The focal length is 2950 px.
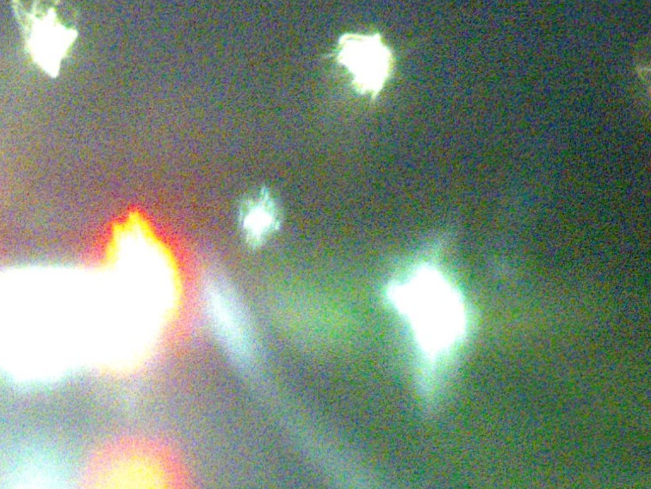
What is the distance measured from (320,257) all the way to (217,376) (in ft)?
124

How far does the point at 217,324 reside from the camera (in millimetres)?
18044

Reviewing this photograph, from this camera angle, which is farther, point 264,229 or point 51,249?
point 264,229

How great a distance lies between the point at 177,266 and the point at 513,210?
29455mm

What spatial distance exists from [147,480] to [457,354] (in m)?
4.06

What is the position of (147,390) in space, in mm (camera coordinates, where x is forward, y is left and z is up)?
(17949, 1083, -882)

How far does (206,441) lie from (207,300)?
2.99 ft

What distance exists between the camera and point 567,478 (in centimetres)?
1653

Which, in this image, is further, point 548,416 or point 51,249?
point 548,416

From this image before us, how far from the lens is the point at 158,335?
59.1ft

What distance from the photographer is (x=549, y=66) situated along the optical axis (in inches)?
1906

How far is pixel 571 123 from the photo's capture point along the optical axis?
48.0 meters

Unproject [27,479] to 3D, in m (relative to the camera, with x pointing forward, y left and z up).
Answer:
(17.95, 1.81, -1.43)

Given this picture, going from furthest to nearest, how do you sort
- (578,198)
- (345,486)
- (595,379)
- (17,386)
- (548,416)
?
1. (578,198)
2. (595,379)
3. (548,416)
4. (17,386)
5. (345,486)

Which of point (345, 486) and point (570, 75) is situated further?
point (570, 75)

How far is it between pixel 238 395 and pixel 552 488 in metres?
3.49

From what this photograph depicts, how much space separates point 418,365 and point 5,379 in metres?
4.27

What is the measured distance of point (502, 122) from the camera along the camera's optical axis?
48196mm

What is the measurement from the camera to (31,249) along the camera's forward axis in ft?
59.1

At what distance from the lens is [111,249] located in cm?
1814

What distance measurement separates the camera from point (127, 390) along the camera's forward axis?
1792 cm

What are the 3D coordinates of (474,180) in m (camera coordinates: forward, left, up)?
(47.57, -2.39, 1.02)

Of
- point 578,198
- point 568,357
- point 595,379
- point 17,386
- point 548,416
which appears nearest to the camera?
point 17,386
